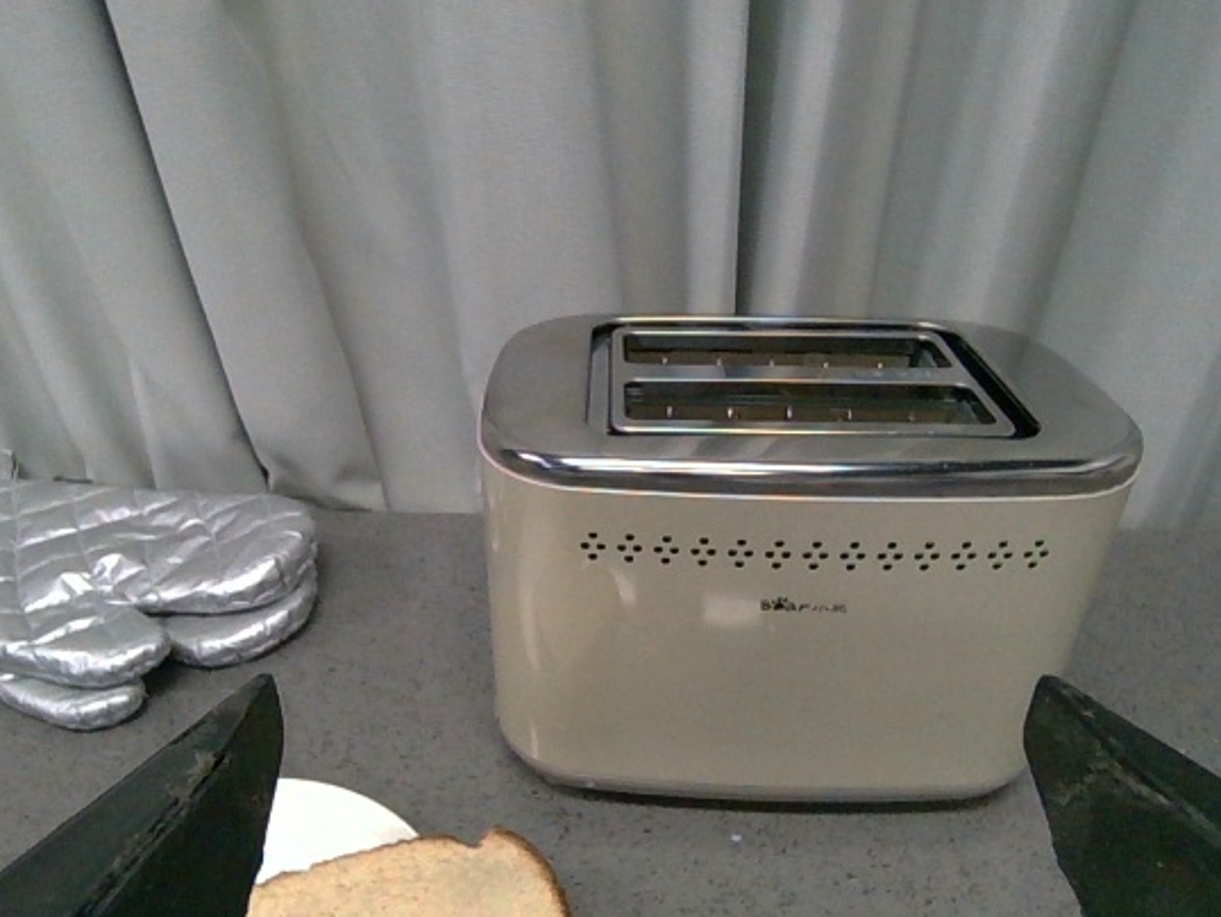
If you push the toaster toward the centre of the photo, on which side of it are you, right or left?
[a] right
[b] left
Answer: a
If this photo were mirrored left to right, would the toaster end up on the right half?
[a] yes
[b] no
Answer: b
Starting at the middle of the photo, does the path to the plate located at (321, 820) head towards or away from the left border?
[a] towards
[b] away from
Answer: a
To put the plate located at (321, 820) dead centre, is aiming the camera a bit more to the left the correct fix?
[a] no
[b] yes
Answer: b
